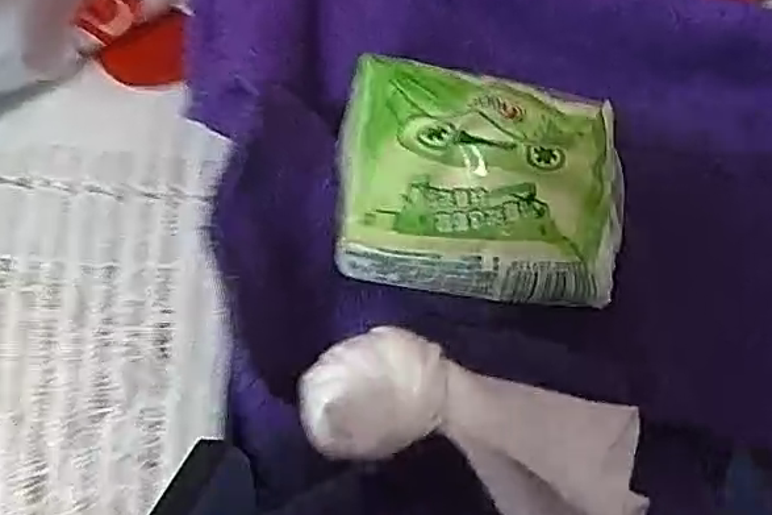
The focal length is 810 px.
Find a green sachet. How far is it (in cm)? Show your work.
Location: (476, 189)
Opposite edges: (340, 163), (620, 208)
Size in pixels = √((620 - 340)² + (208 - 163)²) = 284 px
Actual size ≈ 7.3 cm
Depth = focal length × actual size / size in pixels = 810 × 7.3 / 284 = 20.8 cm
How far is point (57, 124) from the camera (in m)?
0.217
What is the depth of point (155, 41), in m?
0.238
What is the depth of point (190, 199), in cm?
21.6
